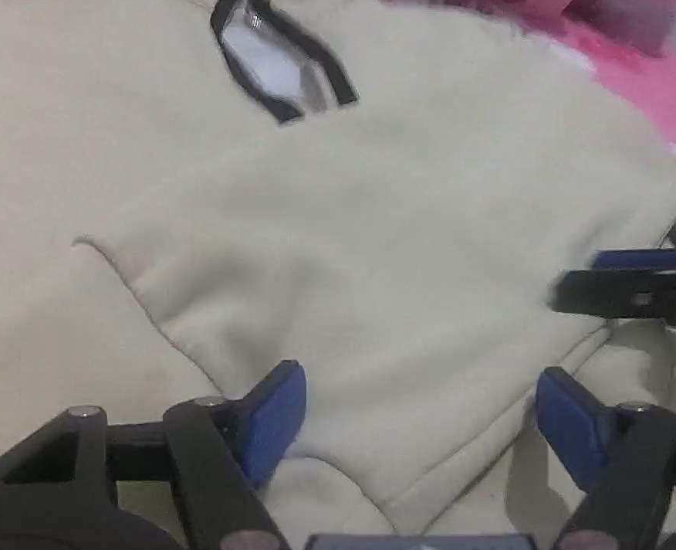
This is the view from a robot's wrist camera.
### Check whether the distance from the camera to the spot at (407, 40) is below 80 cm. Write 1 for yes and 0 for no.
1

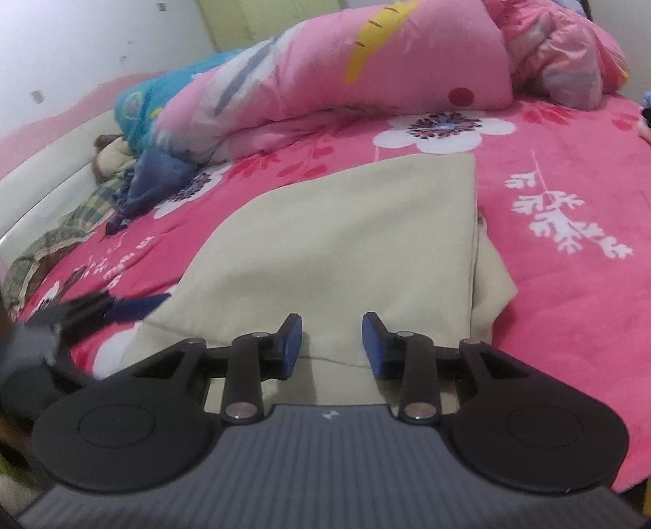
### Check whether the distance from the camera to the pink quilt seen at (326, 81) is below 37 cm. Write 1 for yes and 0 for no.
0

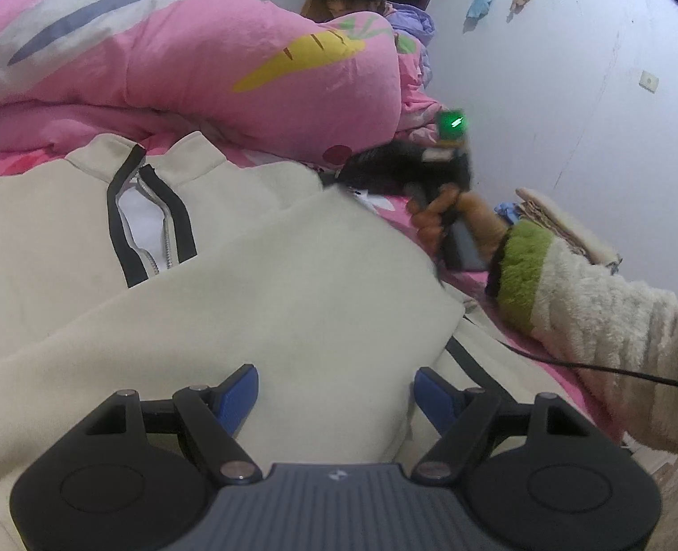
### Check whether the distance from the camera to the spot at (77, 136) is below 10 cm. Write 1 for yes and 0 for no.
0

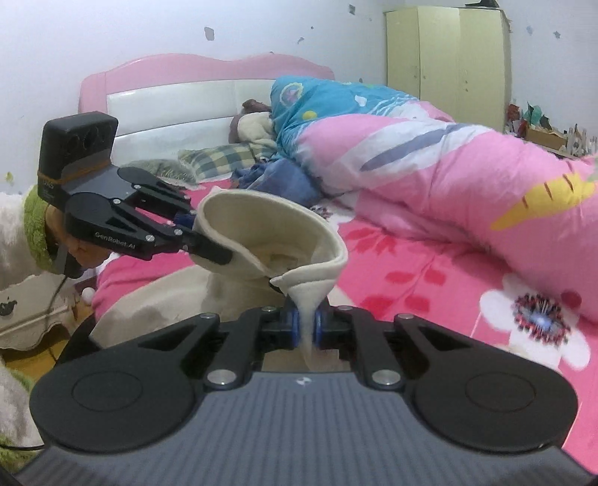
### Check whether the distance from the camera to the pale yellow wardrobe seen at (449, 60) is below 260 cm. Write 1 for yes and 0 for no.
1

